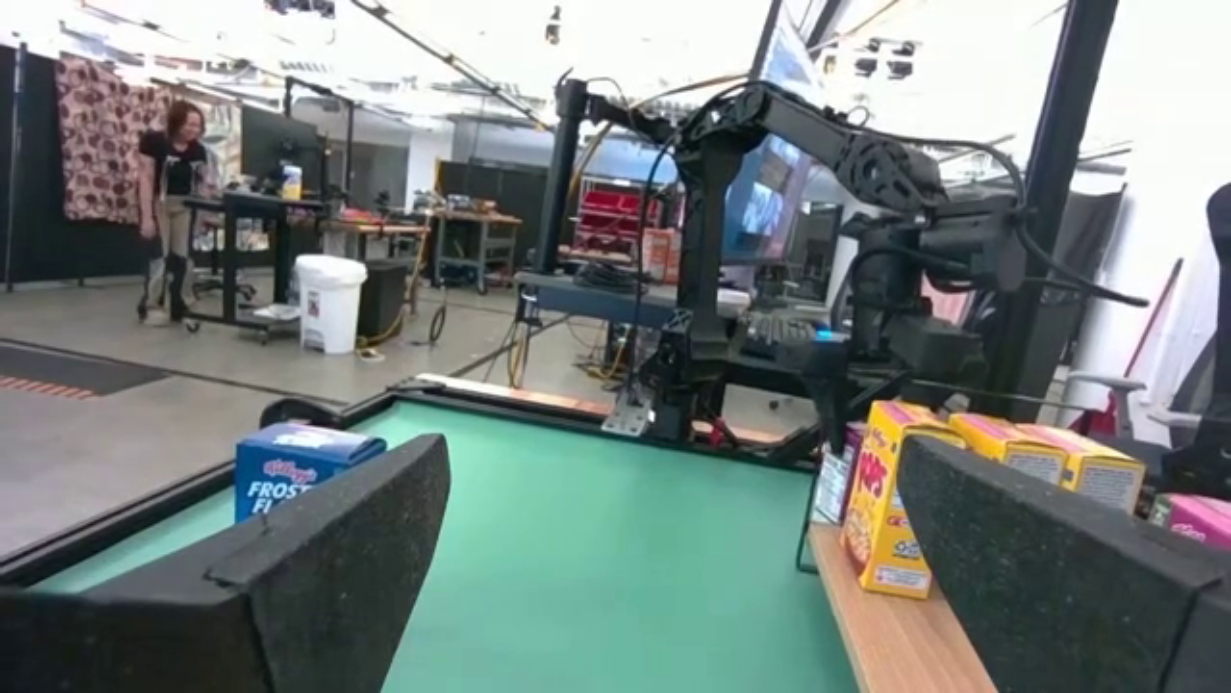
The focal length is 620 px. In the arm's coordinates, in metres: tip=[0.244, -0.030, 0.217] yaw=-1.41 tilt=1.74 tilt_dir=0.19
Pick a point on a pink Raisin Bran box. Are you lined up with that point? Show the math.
Pink Raisin Bran box: pixel (1195, 516)
Going straight down, the gripper lands: below the picture
Offset right in the picture ≈ 0.290 m
Offset up in the picture ≈ 0.188 m
Picture right, in the arm's axes = (cos(yaw), sin(yaw)) = (cos(-1.41), sin(-1.41)) = (0.160, -0.987)
Picture up, in the arm's axes = (-sin(yaw), cos(yaw)) = (0.987, 0.160)
Move = offset right * picture right + offset up * picture up = 0.290 * (0.160, -0.987) + 0.188 * (0.987, 0.160) = (0.232, -0.256) m
Goal = tip + move = (0.244, -0.030) + (0.232, -0.256) = (0.476, -0.286) m
Length of the move = sqrt(0.232^2 + (-0.256)^2) = 0.345 m
Lined up (within 0.02 m)? 0.345 >= 0.02, so no
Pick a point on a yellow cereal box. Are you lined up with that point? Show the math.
Yellow cereal box: pixel (1105, 474)
Going straight down, the gripper lands: below the picture
Offset right in the picture ≈ 0.323 m
Offset up in the picture ≈ 0.284 m
Picture right, in the arm's axes = (cos(yaw), sin(yaw)) = (cos(-1.41), sin(-1.41)) = (0.160, -0.987)
Picture up, in the arm's axes = (-sin(yaw), cos(yaw)) = (0.987, 0.160)
Move = offset right * picture right + offset up * picture up = 0.323 * (0.160, -0.987) + 0.284 * (0.987, 0.160) = (0.332, -0.273) m
Goal = tip + move = (0.244, -0.030) + (0.332, -0.273) = (0.576, -0.303) m
Length of the move = sqrt(0.332^2 + (-0.273)^2) = 0.430 m
Lined up (within 0.02 m)? 0.430 >= 0.02, so no
